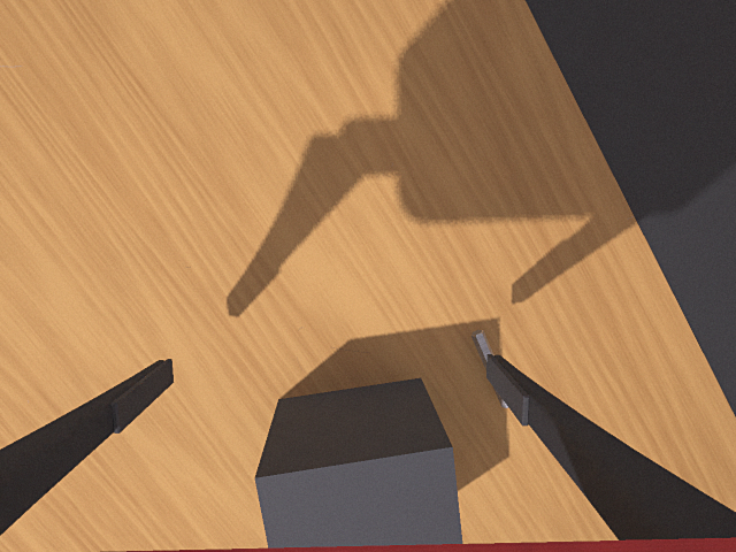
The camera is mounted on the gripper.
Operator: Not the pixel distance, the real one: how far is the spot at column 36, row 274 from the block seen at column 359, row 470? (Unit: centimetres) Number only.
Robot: 13.3
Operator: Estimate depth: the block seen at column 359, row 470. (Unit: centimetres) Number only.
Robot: 12.5
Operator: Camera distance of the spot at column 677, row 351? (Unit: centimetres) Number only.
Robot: 18.0
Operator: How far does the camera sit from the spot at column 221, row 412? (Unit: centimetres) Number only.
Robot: 17.2
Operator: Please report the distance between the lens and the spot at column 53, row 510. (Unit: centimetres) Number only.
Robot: 17.4
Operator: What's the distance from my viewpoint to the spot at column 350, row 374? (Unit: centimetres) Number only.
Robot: 17.2
